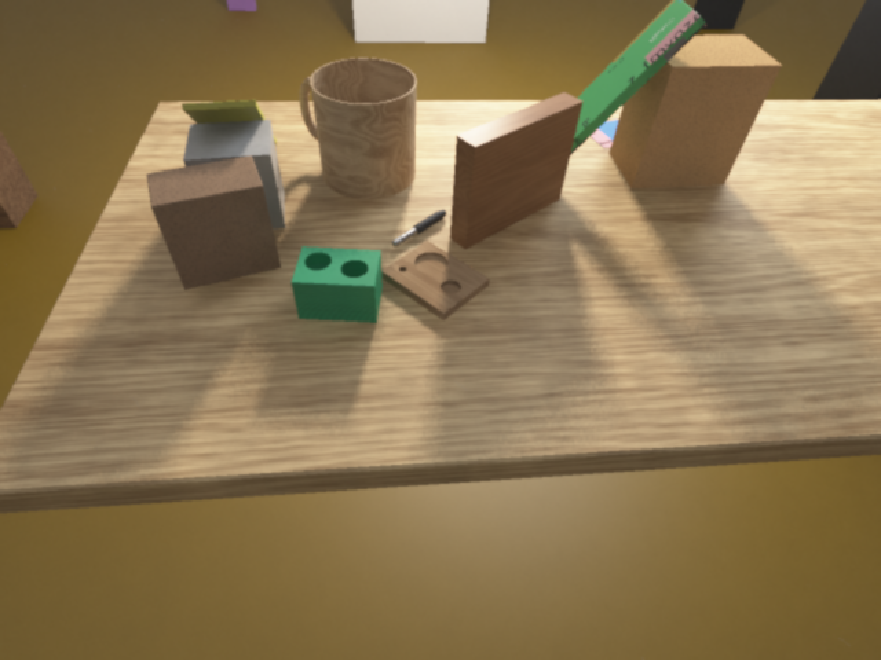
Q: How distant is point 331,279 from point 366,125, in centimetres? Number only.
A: 17.0
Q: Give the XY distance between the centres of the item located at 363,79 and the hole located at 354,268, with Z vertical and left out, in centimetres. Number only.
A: 20.1
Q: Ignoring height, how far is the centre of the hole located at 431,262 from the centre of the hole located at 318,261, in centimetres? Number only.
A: 9.8
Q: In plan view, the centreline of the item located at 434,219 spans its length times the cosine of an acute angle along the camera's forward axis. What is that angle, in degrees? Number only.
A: 40
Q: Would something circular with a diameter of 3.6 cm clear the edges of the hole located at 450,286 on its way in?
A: no
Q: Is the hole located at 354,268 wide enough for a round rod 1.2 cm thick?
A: yes
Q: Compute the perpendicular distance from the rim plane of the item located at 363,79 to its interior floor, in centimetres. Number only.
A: 9.8
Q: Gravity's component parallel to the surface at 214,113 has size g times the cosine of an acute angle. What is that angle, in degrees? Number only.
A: 48
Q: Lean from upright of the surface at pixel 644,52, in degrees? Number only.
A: 38
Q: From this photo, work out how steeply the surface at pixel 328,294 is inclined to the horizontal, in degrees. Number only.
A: 90
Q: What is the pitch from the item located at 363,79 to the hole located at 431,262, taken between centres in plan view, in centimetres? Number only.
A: 16.8
